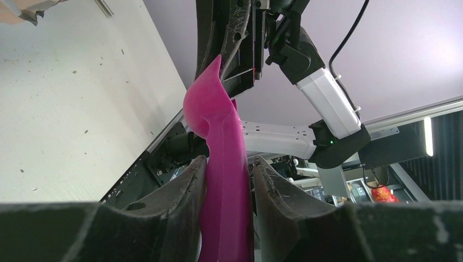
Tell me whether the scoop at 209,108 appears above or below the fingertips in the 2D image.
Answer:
above
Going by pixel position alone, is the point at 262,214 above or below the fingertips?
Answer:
below
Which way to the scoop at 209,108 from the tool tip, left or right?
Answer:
left
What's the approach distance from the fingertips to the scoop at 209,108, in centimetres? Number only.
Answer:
3.2
